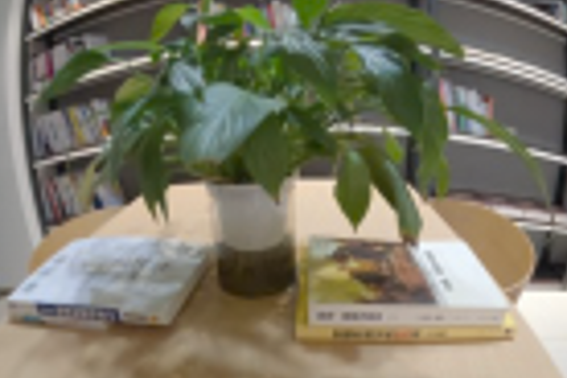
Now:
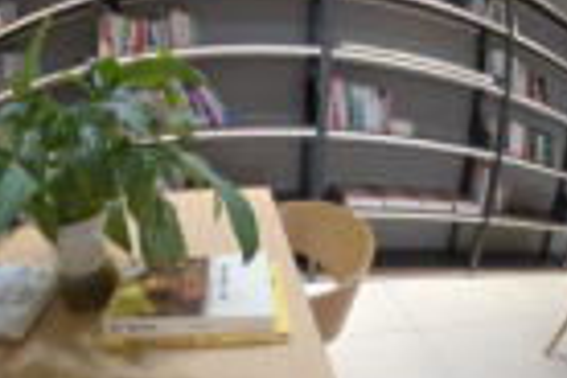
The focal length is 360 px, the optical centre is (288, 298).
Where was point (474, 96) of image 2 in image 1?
[566, 105]
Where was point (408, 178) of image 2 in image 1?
[508, 186]
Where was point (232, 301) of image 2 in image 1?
[458, 291]
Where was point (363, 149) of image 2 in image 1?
[467, 154]
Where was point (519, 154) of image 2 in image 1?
out of view
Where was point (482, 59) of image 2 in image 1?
out of view
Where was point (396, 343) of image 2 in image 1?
hidden
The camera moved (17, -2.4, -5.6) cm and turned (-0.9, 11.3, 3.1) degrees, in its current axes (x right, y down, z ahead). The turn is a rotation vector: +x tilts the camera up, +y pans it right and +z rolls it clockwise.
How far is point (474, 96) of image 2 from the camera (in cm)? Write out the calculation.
Match in image 1: (566, 105)
Lens distortion: too large to triangulate
Depth by eye ~ 176.5 cm
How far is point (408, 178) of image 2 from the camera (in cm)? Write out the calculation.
Match in image 1: (508, 186)
Lens distortion: too large to triangulate
Depth by eye ~ 206.2 cm
